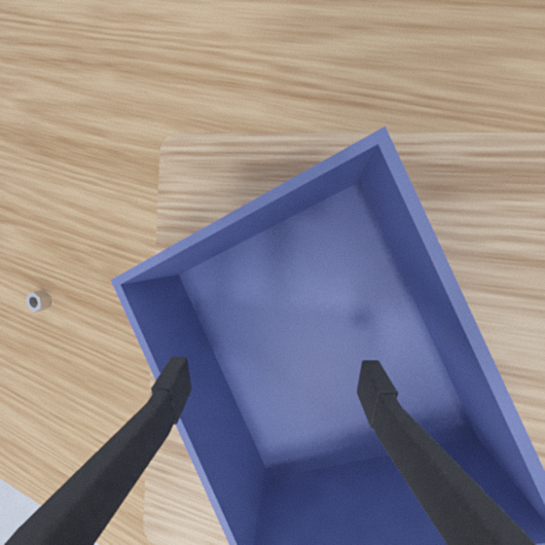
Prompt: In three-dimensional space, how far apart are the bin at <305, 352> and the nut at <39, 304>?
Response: 0.279 metres

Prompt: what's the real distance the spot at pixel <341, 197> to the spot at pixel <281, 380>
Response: 0.154 metres

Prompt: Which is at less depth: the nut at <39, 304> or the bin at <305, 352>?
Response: The bin

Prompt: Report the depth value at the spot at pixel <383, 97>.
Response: 0.158 metres

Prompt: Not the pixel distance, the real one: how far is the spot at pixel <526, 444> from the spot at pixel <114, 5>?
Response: 0.412 metres

